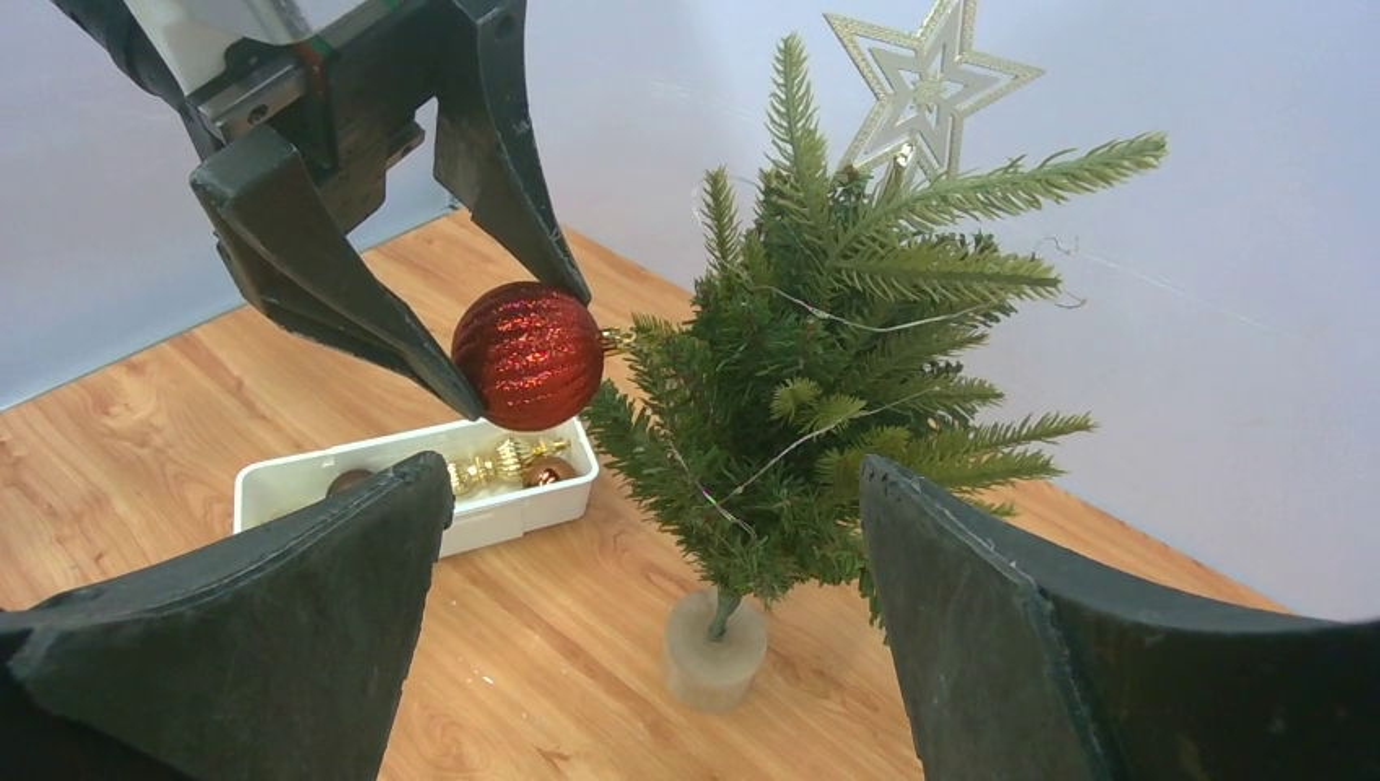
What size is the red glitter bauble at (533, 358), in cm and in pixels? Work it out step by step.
True span ~ 5.4 cm
Opposite edges: (495, 290), (568, 418)
Span in pixels = sqrt((568 - 495)**2 + (418 - 290)**2) = 147 px
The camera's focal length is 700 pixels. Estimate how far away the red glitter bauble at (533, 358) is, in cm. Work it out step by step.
Depth = focal length * true span / span in pixels = 700 * 5.4 / 147 = 25.7 cm
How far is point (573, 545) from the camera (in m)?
0.596
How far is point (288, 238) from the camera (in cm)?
17.4
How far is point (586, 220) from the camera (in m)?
0.930
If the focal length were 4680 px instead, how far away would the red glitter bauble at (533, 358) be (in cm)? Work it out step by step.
Depth = focal length * true span / span in pixels = 4680 * 5.4 / 147 = 171.9 cm
